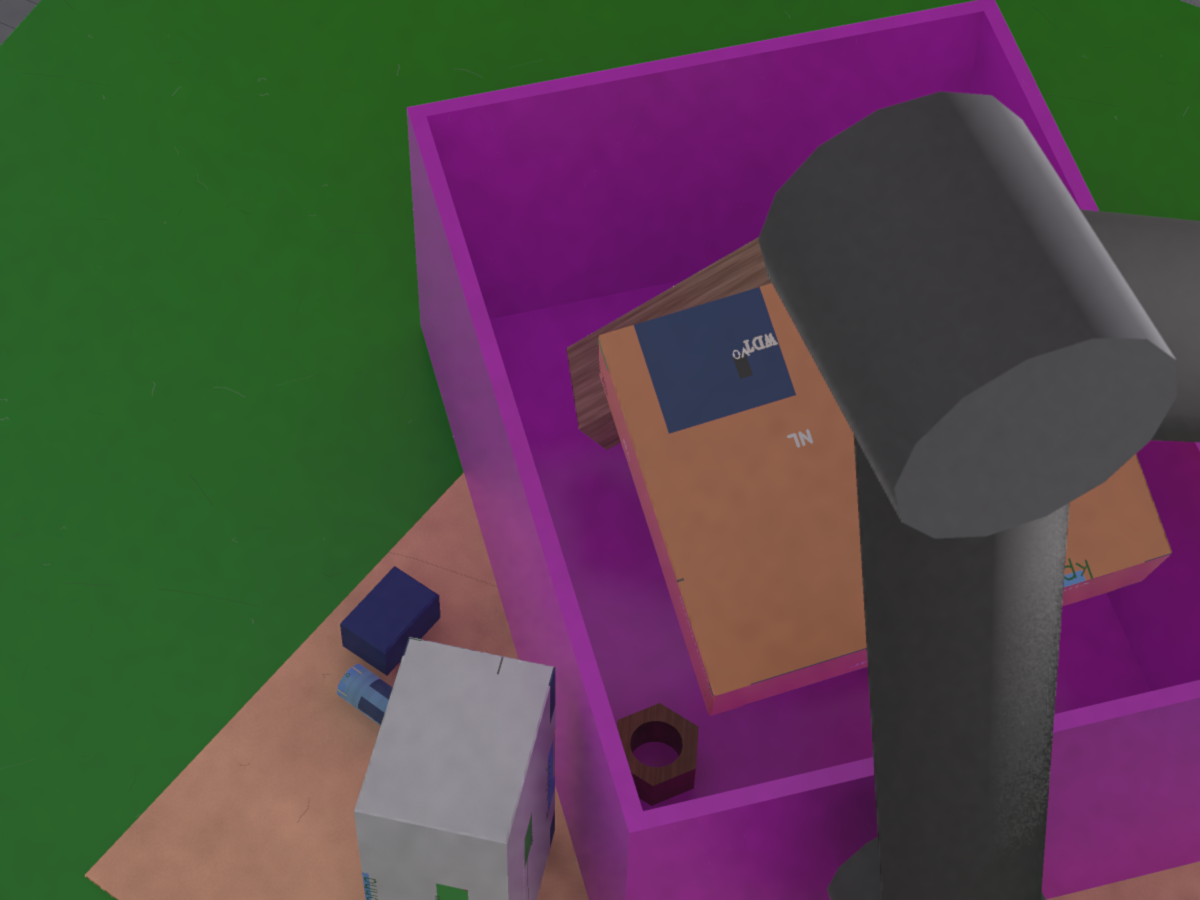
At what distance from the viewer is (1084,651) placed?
1.287 meters

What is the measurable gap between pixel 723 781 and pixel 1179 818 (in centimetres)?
21.2

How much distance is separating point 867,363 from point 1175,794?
22.78 inches

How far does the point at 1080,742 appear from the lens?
1.085m

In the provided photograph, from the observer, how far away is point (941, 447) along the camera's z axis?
2.055 ft

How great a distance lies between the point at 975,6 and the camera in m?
1.307

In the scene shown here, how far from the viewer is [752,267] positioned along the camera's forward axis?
1.251 m

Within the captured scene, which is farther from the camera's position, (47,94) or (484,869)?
(47,94)

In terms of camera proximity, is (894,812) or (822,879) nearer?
(894,812)

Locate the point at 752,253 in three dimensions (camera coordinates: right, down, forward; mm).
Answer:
(73, -94, 1255)

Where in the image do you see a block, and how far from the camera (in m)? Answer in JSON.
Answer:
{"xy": [390, 620], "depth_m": 1.267}

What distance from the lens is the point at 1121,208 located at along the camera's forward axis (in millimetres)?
1458

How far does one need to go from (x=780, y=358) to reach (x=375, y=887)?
0.931 feet

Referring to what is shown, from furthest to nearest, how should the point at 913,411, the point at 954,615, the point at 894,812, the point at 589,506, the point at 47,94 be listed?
1. the point at 47,94
2. the point at 589,506
3. the point at 894,812
4. the point at 954,615
5. the point at 913,411

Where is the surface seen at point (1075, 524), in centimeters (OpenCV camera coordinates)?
(19.8, 3.1, 109.3)

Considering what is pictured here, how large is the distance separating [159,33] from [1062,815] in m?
0.718

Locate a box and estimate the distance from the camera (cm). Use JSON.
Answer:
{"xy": [460, 779], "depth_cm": 107.3}

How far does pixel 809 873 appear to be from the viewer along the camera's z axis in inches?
44.04

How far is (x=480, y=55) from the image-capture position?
4.978 ft
